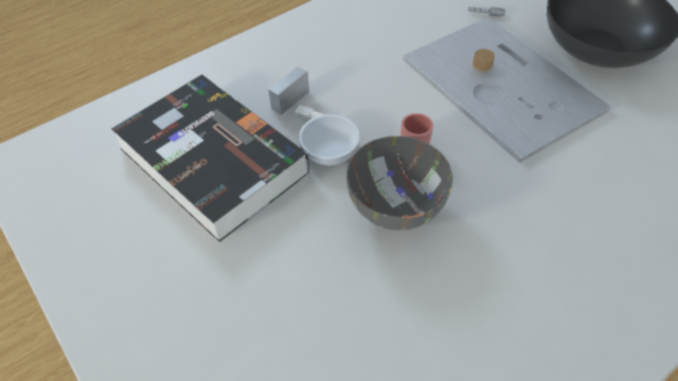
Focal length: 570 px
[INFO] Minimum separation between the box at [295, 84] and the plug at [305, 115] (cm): 1.3
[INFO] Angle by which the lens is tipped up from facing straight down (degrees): 38
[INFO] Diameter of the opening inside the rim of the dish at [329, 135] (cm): 6.2
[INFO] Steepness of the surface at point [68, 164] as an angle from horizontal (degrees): 0
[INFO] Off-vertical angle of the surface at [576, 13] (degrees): 48
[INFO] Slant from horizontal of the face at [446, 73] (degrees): 0
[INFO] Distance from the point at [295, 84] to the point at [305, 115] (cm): 4.1
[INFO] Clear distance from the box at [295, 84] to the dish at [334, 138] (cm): 4.8
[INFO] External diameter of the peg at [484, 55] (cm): 2.5
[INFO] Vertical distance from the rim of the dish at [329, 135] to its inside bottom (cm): 1.9
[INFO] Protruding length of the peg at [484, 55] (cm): 1.5
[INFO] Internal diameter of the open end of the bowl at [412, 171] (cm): 10.1
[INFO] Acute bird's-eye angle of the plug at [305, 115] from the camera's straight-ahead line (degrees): 62
